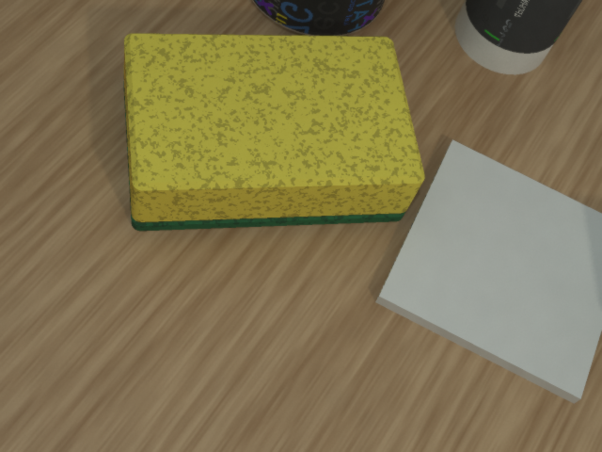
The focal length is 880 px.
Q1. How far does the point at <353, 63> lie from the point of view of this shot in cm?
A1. Around 34.3cm.

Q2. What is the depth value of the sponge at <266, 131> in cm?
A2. Around 32.0cm.

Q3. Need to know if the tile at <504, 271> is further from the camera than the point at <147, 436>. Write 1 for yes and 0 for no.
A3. 1

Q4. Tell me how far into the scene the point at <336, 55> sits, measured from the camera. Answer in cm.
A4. Around 34.4cm.

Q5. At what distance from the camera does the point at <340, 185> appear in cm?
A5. Around 31.7cm.

